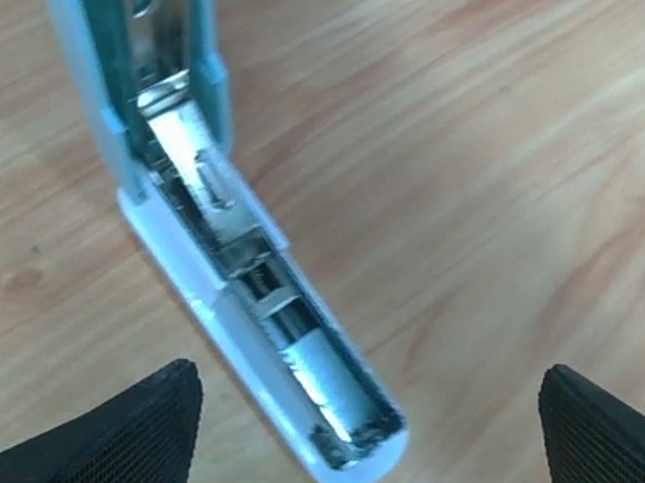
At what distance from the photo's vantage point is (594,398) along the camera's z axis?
118 millimetres

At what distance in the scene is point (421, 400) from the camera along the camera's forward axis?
209 mm

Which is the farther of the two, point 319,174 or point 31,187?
point 319,174

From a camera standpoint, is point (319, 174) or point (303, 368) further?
point (319, 174)

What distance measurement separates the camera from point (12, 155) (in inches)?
7.97

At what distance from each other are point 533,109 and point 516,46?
23mm

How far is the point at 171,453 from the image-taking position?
5.23 inches

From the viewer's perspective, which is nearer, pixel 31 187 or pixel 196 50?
pixel 196 50

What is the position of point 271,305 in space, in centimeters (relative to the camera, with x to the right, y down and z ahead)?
(-1.2, 1.6, 17.9)

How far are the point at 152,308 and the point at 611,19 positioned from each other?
0.629 ft

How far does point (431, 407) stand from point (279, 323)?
5.9 cm

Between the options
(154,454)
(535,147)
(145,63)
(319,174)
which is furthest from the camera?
(535,147)

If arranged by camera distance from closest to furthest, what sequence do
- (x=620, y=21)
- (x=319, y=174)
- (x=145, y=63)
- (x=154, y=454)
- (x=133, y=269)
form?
1. (x=154, y=454)
2. (x=145, y=63)
3. (x=133, y=269)
4. (x=319, y=174)
5. (x=620, y=21)

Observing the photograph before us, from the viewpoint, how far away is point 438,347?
0.215 meters

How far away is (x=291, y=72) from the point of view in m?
0.229

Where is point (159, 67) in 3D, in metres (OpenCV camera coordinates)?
(-0.033, -0.036, 0.156)

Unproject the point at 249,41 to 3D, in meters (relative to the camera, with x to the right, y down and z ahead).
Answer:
(-0.022, -0.060, 0.229)

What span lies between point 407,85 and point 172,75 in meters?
0.098

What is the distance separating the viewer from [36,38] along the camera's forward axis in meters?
0.213

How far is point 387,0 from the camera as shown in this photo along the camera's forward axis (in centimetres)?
24.4

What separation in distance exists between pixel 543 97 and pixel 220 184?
130 millimetres

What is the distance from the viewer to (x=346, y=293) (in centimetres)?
21.3

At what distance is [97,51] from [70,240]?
0.229ft
